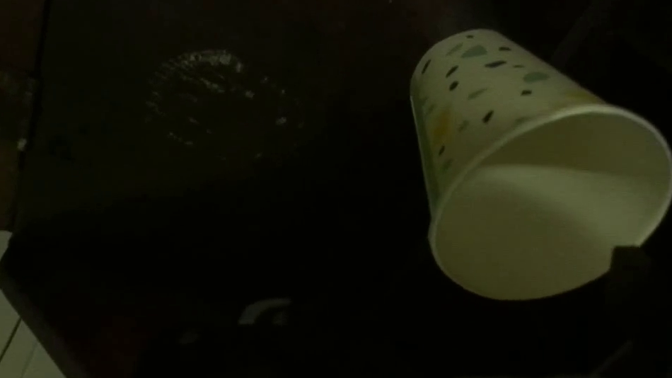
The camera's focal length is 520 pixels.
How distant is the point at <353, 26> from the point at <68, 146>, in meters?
0.15 meters.
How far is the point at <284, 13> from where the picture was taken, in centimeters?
24 centimeters.
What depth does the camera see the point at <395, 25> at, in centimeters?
25 centimeters.
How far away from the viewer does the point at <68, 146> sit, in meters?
0.27 meters.
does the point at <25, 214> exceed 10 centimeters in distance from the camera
Yes.
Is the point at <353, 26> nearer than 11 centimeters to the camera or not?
No.
